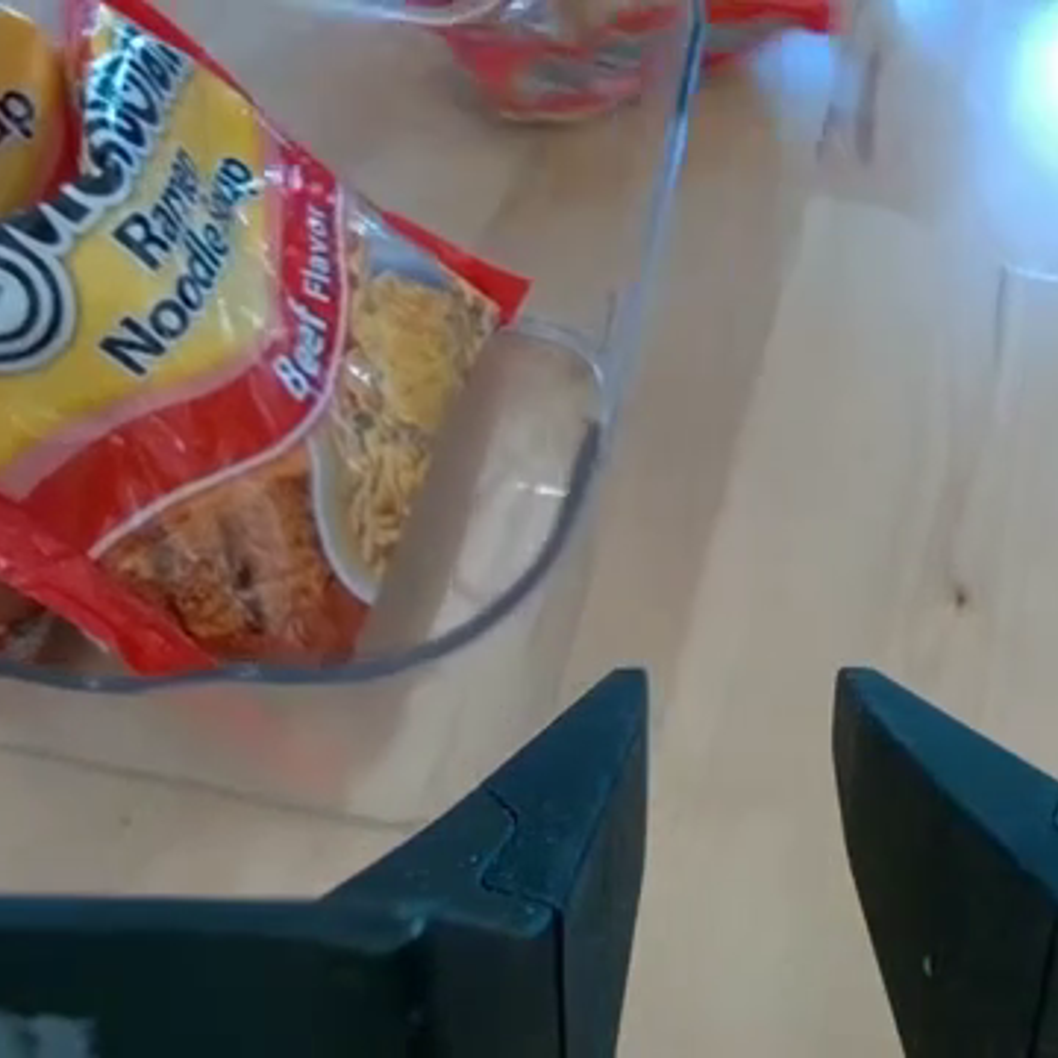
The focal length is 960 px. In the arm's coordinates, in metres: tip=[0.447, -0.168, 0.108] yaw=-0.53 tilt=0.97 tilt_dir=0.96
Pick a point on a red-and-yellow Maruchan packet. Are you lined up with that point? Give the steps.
Red-and-yellow Maruchan packet: pixel (142, 392)
Going straight down, the gripper lands at: (637, 929)
Gap right in the image ≈ -0.097 m
Gap up in the image ≈ 0.071 m
Image right, in the arm's axes = (cos(yaw), sin(yaw)) = (cos(-0.53), sin(-0.53)) = (0.863, -0.506)
Image up, in the arm's axes = (-sin(yaw), cos(yaw)) = (0.506, 0.863)
Move = gap right × image right + gap up × image up = -0.097 × (0.863, -0.506) + 0.071 × (0.506, 0.863) = (-0.048, 0.110) m
Goal = tip + move = (0.447, -0.168) + (-0.048, 0.110) = (0.399, -0.058) m
Length of the move = √((-0.048)² + 0.110²) = 0.120 m
Lined up (within 0.02 m)? 0.120 ≥ 0.02, so no
